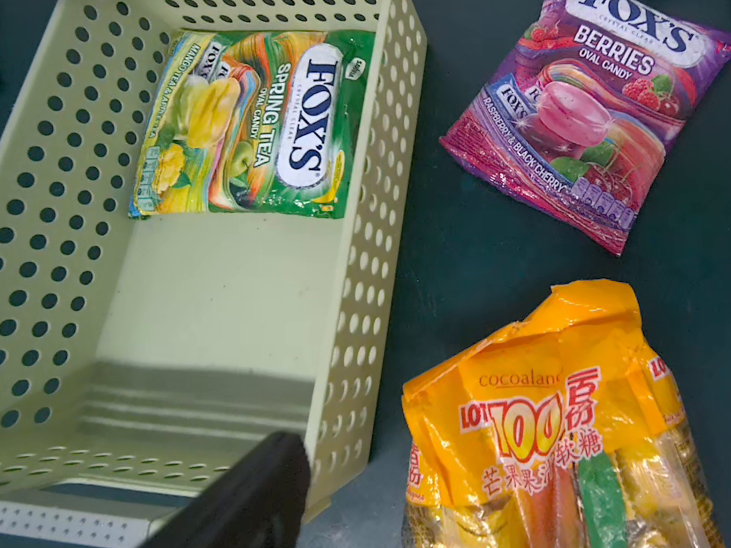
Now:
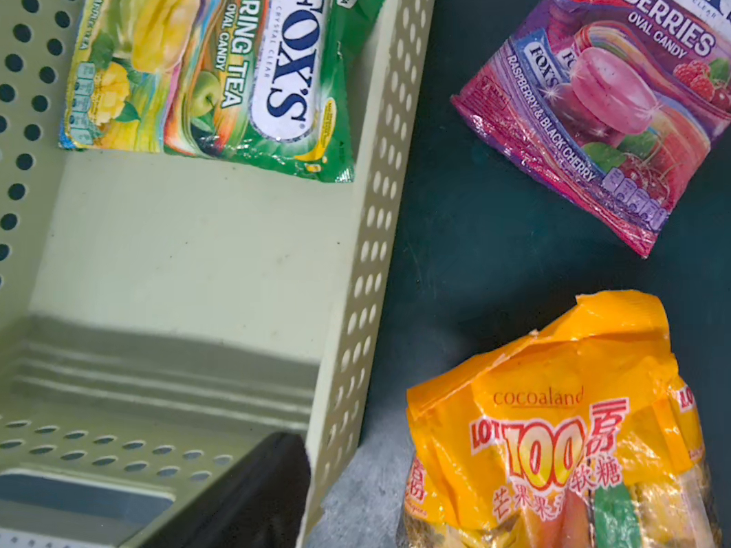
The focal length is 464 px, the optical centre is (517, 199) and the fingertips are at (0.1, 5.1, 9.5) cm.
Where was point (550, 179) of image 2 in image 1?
[527, 196]
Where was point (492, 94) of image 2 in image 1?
[472, 130]
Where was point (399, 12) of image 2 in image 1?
[385, 69]
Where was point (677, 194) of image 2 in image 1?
[640, 194]
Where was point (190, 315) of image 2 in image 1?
[225, 349]
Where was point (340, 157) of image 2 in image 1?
[347, 196]
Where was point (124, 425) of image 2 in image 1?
[166, 450]
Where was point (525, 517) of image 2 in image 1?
[517, 498]
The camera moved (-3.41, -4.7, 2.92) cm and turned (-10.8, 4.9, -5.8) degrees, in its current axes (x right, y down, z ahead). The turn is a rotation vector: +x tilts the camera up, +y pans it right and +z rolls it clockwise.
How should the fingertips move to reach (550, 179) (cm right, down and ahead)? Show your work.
Match in image 1: (527, 196)
Lens distortion: small
Corrected for the turn = (527, 196) rotated by (10.8, -4.9, 5.8) degrees = (492, 106)
Disparity in y = 106 - 179 = -73 px
Pixels from centre = 106 - 199 = -93 px
Depth = (focal length × move down - pixels from centre × move ahead) / disparity = (464 × (-4.7) - (-93) × 2.92) / (-73) = (-2180.8 - (-271.56)) / (-73) = -1909.24 / (-73) = 26.2 cm
Right of the camera = (x - centre x) × depth / focal length = (550 - 517) × 26.2 / 464 = 1.9 cm
Down from the camera = (y - centre y) × depth / focal length = (179 - 199) × 26.2 / 464 = -1.1 cm
From the fingertips = (right, down, depth) - fingertips = (1.9, -1.1, 26.2) - (0.1, 5.1, 9.5) = (1.8, -6.2, 16.7) cm
Would closing now pinch that exact spot? no
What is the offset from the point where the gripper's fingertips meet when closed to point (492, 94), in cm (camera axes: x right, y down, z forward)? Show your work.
Match in image 1: (472, 130)
Lens distortion: small
Corrected for the turn = (472, 130) rotated by (10.8, -4.9, 5.8) degrees = (441, 29)
Disparity in y = 29 - 94 = -65 px
Pixels from centre = 29 - 199 = -170 px
Depth = (focal length × move down - pixels from centre × move ahead) / disparity = (464 × (-4.7) - (-170) × 2.92) / (-65) = (-2180.8 - (-496.4)) / (-65) = -1684.4 / (-65) = 25.9 cm
Right of the camera ≈ -1.4 cm
Down from the camera ≈ -5.5 cm
From the fingertips = (right, down, depth) - fingertips = (-1.4, -5.5, 25.9) - (0.1, 5.1, 9.5) = (-1.5, -10.6, 16.4) cm
Would closing now pinch that exact spot? no
